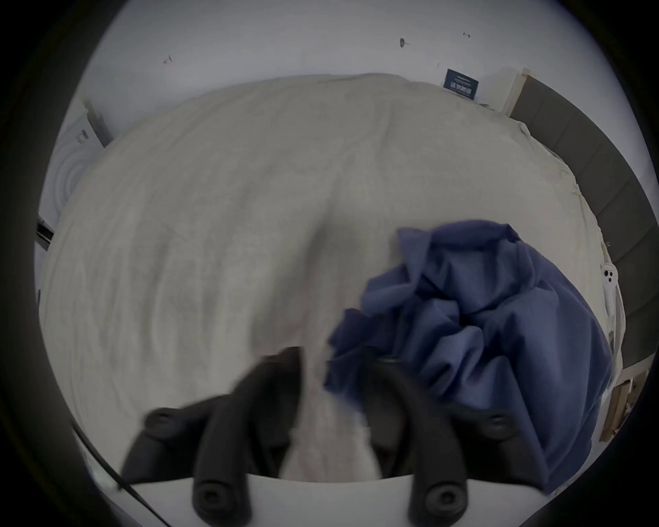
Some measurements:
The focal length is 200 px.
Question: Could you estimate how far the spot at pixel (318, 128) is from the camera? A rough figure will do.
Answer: 0.23 m

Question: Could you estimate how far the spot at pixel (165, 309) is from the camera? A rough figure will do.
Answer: 0.12 m

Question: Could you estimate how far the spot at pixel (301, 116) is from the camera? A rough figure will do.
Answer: 0.25 m

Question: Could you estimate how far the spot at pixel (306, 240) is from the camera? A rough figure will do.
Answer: 0.15 m

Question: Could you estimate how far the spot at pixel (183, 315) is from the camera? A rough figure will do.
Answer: 0.12 m

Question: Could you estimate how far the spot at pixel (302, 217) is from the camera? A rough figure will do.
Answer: 0.16 m

